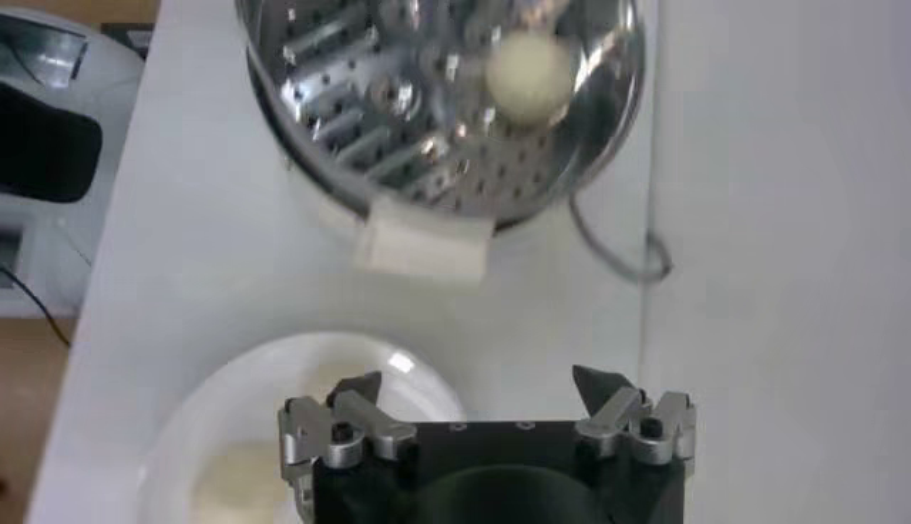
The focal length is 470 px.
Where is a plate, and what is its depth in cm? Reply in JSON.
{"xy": [272, 378], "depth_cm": 44.4}
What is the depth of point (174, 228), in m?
0.45
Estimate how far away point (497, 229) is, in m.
0.33
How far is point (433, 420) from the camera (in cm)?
49.3
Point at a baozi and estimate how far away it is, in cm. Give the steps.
Pixel: (528, 69)
Opposite edges: (528, 32), (528, 126)
Apparent size = 126 − 32 = 94 px
Physical size ≈ 7.3 cm
Depth = focal length × physical size ÷ apparent size = 470 × 7.3 ÷ 94 = 36.5 cm
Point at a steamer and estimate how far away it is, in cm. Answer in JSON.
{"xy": [342, 84], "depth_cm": 36.1}
